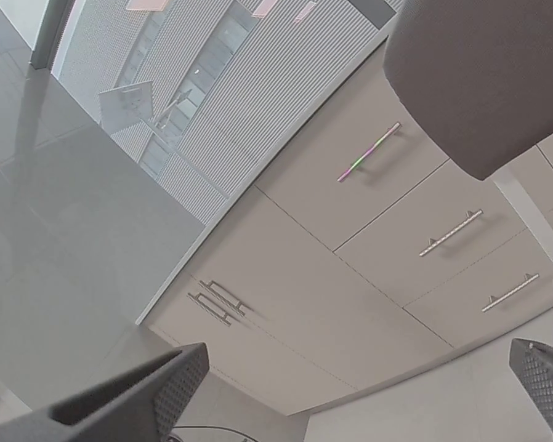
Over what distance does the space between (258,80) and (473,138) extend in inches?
34.73

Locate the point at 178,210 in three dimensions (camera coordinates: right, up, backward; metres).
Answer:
(-0.465, 0.046, -1.525)

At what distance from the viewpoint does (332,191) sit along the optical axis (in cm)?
60.3

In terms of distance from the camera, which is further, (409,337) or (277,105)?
(277,105)

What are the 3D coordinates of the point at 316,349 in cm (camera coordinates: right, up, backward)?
(10.4, -37.2, -89.6)

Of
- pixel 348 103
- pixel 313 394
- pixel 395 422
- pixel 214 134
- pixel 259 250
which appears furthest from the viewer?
pixel 214 134

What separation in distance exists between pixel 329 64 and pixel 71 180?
1.12m

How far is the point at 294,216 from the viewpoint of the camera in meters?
0.67

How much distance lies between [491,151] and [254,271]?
625 millimetres

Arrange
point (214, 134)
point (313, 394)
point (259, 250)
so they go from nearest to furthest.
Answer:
point (259, 250) → point (313, 394) → point (214, 134)

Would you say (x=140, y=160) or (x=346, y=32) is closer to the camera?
(x=346, y=32)

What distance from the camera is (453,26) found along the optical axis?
0.22 meters

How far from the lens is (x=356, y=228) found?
24.79 inches

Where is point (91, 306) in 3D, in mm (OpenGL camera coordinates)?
(-644, -297, -1056)

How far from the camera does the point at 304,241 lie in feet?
2.27

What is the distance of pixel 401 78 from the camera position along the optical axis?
0.923ft

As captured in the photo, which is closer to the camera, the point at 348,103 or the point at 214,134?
the point at 348,103

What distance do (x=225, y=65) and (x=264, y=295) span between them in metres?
0.76

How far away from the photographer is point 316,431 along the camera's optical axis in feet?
3.80

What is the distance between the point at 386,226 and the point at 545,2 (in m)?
0.48

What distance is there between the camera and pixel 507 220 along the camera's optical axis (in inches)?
19.90

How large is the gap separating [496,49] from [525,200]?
0.606ft

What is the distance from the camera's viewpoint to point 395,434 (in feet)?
2.75
